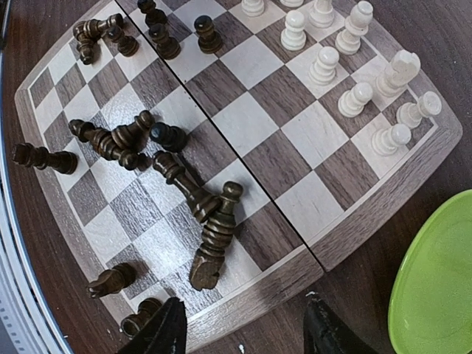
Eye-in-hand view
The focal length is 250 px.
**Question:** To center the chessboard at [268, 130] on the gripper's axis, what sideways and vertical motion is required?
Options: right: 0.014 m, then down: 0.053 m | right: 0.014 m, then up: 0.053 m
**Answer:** right: 0.014 m, then up: 0.053 m

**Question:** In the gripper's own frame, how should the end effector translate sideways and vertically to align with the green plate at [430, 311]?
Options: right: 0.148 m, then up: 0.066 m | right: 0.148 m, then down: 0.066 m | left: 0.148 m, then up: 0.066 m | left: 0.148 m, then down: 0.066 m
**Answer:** right: 0.148 m, then down: 0.066 m

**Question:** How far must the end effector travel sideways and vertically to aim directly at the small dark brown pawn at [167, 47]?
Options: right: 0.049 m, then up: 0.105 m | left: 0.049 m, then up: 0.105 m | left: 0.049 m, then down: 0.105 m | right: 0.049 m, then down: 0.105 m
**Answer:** left: 0.049 m, then up: 0.105 m

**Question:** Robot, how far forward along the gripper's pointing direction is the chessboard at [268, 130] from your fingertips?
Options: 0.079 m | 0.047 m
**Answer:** 0.079 m

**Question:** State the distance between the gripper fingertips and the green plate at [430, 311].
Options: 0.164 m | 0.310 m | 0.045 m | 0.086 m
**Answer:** 0.164 m

